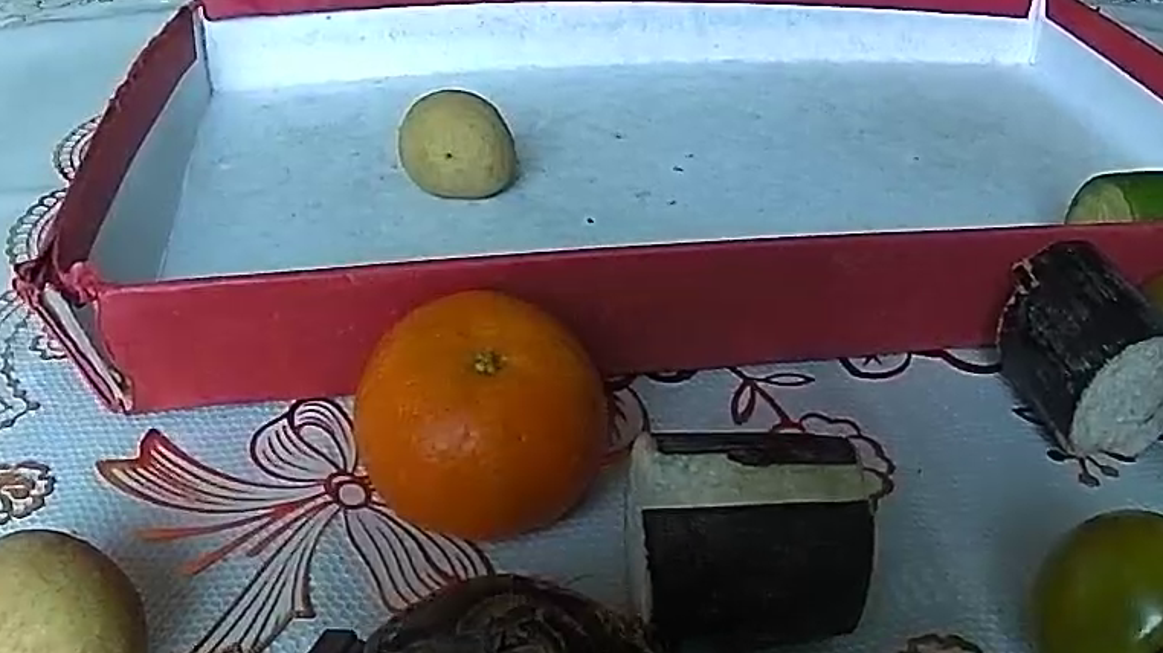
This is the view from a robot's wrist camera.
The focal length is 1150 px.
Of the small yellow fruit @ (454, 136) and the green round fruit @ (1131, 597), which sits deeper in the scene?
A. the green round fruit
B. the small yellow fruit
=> B.
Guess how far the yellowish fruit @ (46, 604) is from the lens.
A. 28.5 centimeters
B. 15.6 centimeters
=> B.
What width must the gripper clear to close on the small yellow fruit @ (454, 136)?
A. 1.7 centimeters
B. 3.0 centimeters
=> B.
